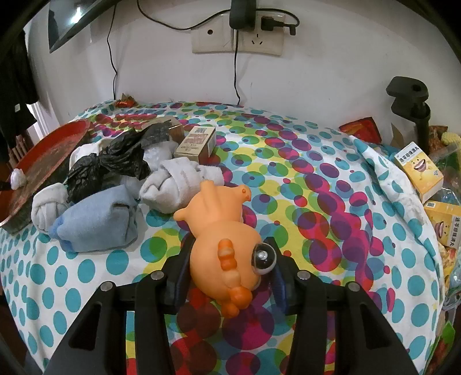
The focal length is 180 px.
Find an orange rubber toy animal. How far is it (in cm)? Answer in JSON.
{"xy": [229, 255], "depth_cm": 7.5}
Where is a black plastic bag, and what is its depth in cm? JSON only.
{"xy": [122, 158], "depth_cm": 13.9}
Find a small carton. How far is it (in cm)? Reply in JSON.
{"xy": [197, 146], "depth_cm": 18.1}
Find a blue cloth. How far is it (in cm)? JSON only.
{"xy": [101, 221], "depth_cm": 10.8}
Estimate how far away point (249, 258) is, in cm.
8.1
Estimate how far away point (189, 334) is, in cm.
9.1
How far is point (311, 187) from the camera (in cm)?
17.9
